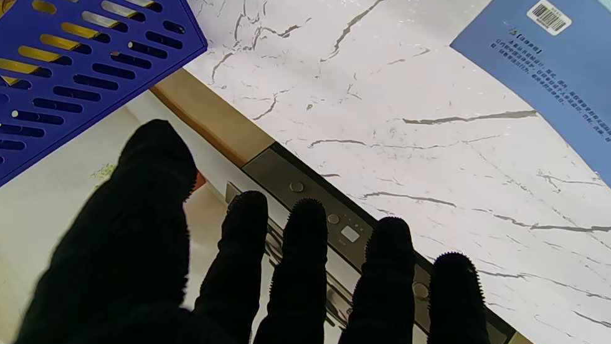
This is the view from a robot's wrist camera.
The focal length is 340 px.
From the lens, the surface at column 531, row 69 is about 158 millimeters away.
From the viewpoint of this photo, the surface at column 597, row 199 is 188 millimeters away.
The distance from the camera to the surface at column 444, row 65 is 206 millimeters.
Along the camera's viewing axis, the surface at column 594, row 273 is 221 millimeters out.
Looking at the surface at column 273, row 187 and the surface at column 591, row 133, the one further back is the surface at column 273, row 187.
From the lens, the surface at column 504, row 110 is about 196 millimeters away.
